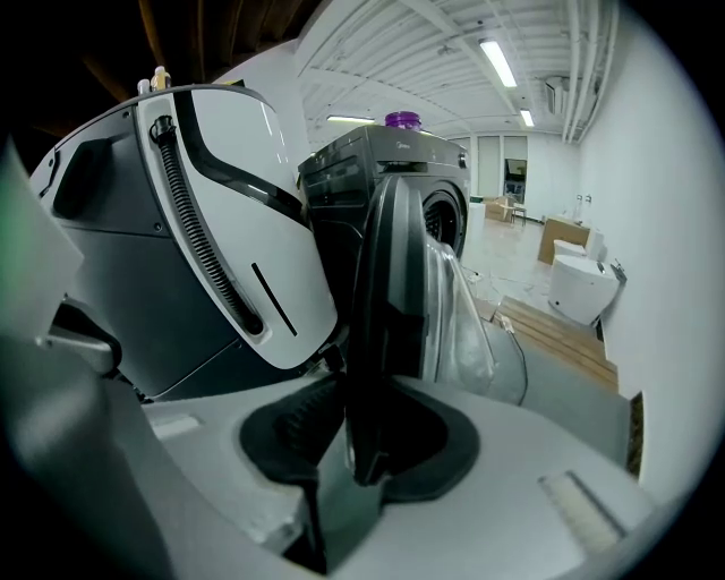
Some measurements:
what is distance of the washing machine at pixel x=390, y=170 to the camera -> About 15in.
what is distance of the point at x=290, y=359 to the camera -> About 18in.
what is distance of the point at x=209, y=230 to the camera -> About 10in.
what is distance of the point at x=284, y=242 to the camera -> About 16in.
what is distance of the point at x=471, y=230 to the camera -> About 99in.
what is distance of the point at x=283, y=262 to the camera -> About 16in.
